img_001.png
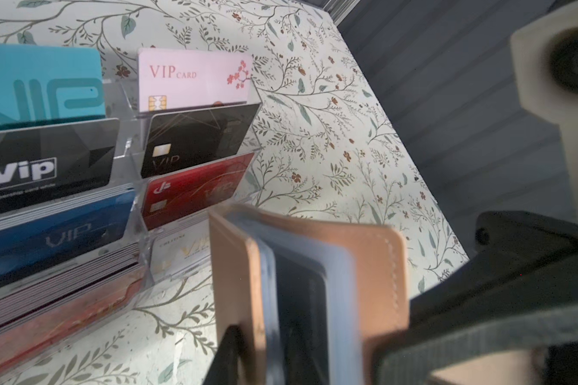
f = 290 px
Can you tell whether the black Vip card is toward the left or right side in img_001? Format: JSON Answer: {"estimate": "left"}
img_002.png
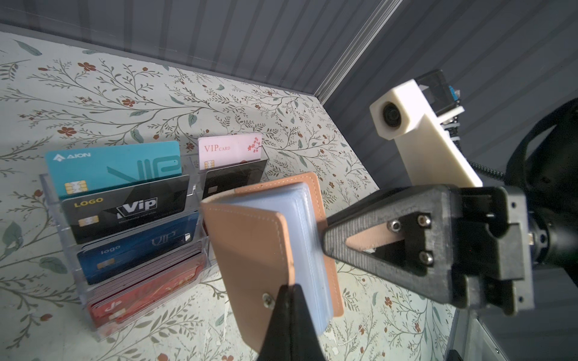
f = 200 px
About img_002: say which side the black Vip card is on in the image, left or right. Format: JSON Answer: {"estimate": "left"}
